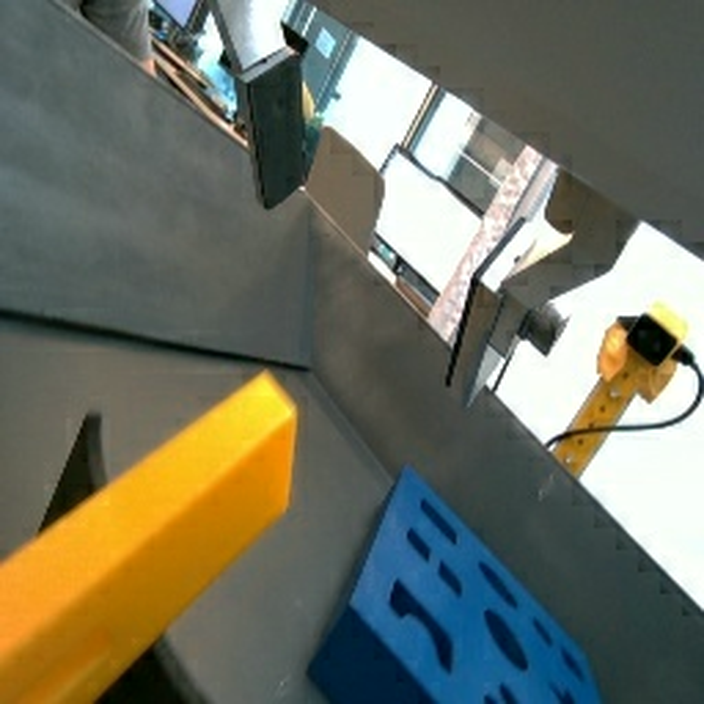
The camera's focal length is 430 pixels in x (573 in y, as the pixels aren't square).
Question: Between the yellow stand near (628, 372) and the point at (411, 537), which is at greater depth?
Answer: yellow stand near (628, 372)

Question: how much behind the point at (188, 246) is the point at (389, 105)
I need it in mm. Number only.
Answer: 4532

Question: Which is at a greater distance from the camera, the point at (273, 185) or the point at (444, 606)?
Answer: point at (444, 606)

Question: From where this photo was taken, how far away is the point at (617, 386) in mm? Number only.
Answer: 518

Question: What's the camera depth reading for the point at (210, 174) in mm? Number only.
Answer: 492

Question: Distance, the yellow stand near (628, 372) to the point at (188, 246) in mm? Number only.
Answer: 522

